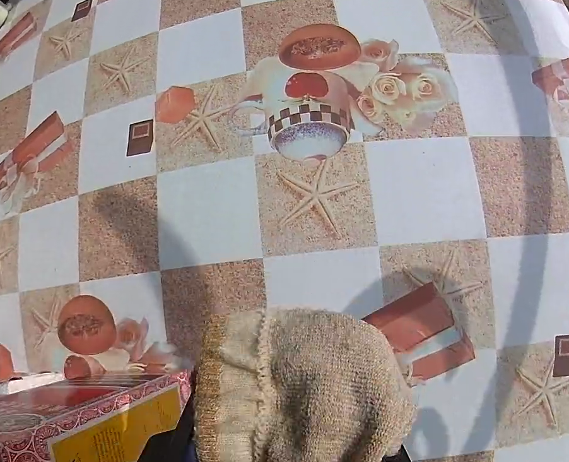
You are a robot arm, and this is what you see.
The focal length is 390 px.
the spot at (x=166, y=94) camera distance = 25.3 cm
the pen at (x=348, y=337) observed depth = not in this picture
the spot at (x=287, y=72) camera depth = 24.1 cm
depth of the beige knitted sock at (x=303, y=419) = 7.8 cm
